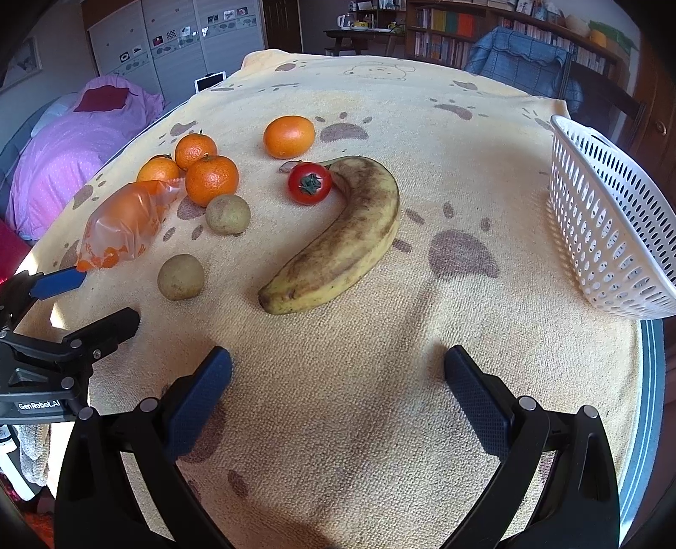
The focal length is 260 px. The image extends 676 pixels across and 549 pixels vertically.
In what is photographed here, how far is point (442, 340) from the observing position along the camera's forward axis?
113 millimetres

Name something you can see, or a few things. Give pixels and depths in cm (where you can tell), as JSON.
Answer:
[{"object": "banana", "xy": [342, 248], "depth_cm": 11.5}, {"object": "white basket", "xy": [610, 222]}, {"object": "pink bedcover", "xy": [74, 141]}]

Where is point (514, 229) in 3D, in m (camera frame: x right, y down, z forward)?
(0.122, -0.031, 0.149)

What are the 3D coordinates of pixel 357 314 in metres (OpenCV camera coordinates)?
(0.009, 0.019, 0.124)

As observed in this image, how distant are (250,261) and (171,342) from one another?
6.4 centimetres

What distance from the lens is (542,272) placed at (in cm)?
12.9

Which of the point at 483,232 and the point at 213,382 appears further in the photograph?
the point at 483,232

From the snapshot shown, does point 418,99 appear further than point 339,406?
Yes

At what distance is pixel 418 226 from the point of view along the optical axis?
0.152 m

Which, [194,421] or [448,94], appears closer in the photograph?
[194,421]

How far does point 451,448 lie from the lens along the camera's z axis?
0.085 m

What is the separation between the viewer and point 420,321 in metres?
0.119

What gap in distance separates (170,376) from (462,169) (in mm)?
242

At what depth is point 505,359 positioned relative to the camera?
10.5cm

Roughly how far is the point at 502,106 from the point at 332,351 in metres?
0.385

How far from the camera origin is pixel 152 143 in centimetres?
26.1

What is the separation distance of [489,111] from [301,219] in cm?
28.8

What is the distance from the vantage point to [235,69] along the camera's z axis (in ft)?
8.323
